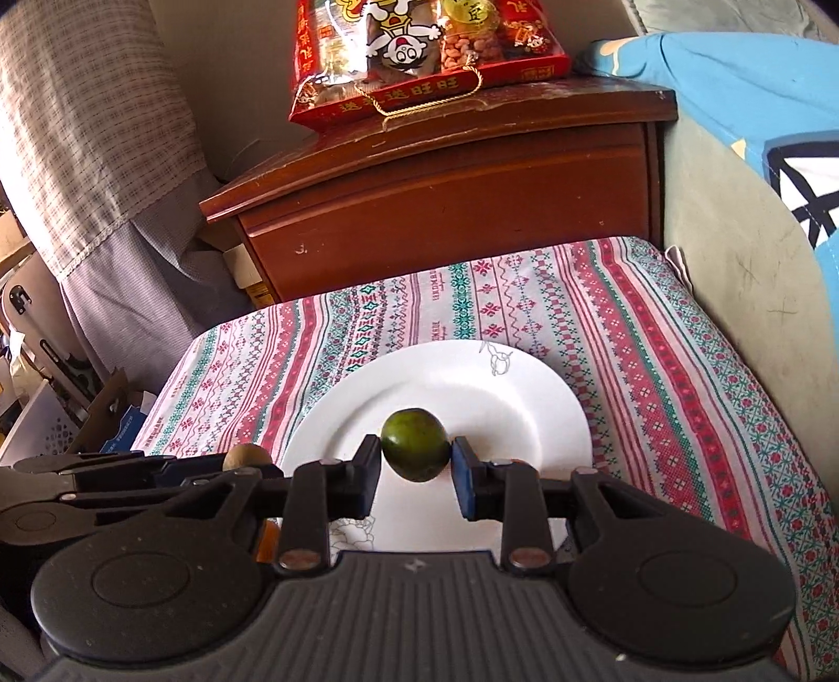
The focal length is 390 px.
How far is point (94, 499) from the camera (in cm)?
10.8
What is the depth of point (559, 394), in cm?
23.6
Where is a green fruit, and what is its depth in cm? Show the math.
Position in the image: (415, 451)
Edge pixels: (399, 410), (431, 479)
Apparent size = √((431 − 399)² + (479 − 410)²) = 76 px
True size ≈ 2.9 cm
Depth = focal length × true size ÷ apparent size = 390 × 2.9 ÷ 76 = 14.9 cm
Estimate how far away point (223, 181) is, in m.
0.740
